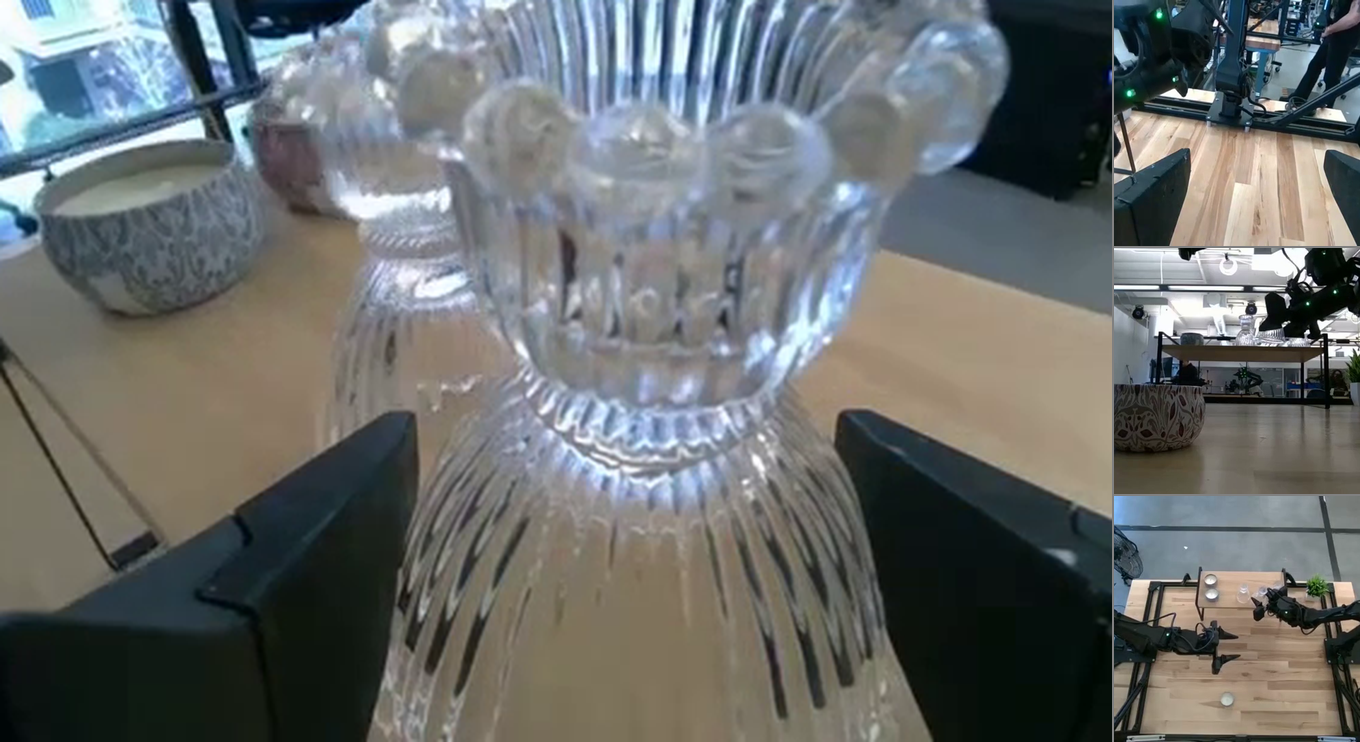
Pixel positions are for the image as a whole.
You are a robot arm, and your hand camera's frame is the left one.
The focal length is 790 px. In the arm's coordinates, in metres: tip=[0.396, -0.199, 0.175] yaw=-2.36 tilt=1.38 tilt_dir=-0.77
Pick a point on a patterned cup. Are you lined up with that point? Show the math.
Patterned cup: at (143, 236)
Spot straight below the gripper: (660, 647)
Gap right in the picture ≈ -0.132 m
Gap up in the picture ≈ 0.115 m
Picture right, in the arm's axes = (cos(yaw), sin(yaw)) = (cos(-2.36), sin(-2.36)) = (-0.710, -0.704)
Picture up, in the arm's axes = (-sin(yaw), cos(yaw)) = (0.704, -0.710)
Move = gap right · picture right + gap up · picture up = -0.132 · (-0.710, -0.704) + 0.115 · (0.704, -0.710) = (0.175, 0.011) m
New position = tip + move = (0.396, -0.199) + (0.175, 0.011) = (0.571, -0.188) m
Distance to move = √(0.175² + 0.011²) = 0.175 m
Lined up (within 0.02 m)? 0.175 ≥ 0.02, so no
